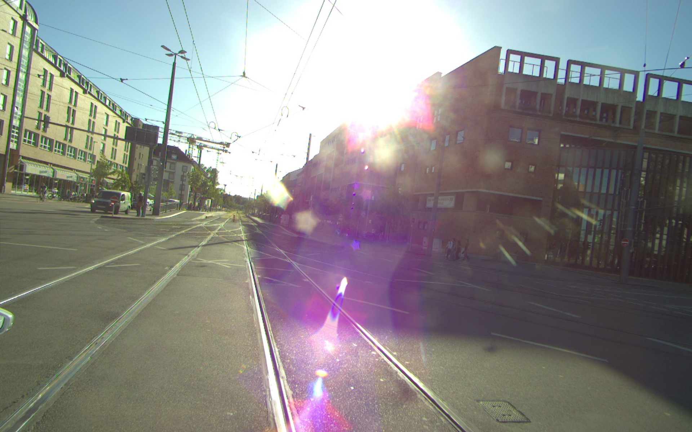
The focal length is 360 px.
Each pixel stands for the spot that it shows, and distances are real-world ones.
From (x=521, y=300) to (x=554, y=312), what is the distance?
1134 mm

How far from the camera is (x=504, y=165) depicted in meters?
34.9

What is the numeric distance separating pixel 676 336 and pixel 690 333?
0.96 metres

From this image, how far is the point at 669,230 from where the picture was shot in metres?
32.9

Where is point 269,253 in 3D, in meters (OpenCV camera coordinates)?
(-2.99, 1.03, 13.65)

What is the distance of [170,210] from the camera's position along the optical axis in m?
39.1

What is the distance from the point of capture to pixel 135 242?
38.8ft

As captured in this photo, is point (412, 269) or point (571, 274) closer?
point (412, 269)

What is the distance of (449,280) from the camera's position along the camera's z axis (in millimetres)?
12416

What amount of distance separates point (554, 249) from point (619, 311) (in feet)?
91.5

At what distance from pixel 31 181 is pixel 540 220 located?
63.9 meters

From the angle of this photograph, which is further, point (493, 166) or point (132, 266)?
point (493, 166)

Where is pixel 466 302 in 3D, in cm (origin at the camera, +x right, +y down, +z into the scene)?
(295, 182, 877)

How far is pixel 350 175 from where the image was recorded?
204 feet

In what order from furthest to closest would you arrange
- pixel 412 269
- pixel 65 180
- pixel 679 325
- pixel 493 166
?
pixel 65 180
pixel 493 166
pixel 412 269
pixel 679 325

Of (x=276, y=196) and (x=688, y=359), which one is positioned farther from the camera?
(x=276, y=196)

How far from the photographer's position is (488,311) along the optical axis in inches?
311

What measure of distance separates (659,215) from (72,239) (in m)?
43.3

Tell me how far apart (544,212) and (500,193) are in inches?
189

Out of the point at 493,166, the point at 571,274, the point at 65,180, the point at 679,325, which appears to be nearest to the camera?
the point at 679,325

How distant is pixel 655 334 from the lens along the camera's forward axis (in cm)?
794

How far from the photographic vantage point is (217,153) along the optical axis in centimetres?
2762

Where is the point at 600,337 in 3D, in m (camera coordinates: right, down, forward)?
(4.89, 2.09, 6.86)
